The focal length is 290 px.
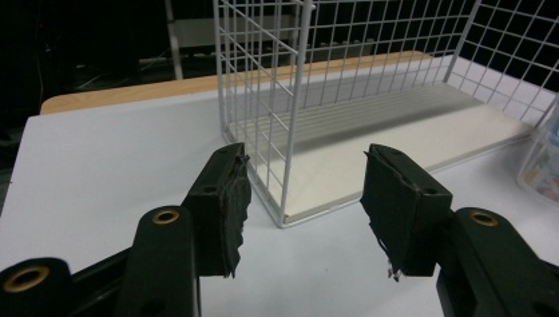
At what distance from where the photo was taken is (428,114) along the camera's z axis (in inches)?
15.62

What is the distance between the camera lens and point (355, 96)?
1.366 ft

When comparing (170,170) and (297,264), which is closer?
(297,264)

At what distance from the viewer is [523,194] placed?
0.304 metres

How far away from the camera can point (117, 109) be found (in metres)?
0.372

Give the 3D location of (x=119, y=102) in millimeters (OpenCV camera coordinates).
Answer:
(-233, -82, 419)

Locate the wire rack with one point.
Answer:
[290,131]

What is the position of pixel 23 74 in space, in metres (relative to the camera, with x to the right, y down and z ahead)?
(-0.996, -0.328, 1.112)

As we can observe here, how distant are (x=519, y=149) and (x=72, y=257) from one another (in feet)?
1.623

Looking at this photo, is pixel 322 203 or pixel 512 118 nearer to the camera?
pixel 322 203

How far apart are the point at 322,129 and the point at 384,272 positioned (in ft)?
0.582

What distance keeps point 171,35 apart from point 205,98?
4.371 ft

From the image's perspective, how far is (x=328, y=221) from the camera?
0.256m

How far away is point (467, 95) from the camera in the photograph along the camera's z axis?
0.454 m

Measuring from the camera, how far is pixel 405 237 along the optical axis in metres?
0.079

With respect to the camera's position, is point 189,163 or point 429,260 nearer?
point 429,260

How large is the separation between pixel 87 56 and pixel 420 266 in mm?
2015

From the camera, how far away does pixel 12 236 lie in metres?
0.225
